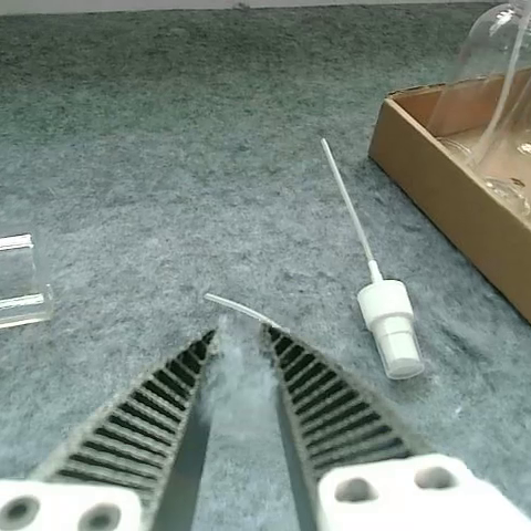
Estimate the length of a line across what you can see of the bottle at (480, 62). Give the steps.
Actual span ≈ 3.5 cm
Endpoints: (461, 49), (511, 84)
Span in the image = √((511 − 461)² + (84 − 49)²) = 61 px
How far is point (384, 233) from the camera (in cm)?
28.1
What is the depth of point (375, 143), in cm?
31.5
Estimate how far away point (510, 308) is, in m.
0.259
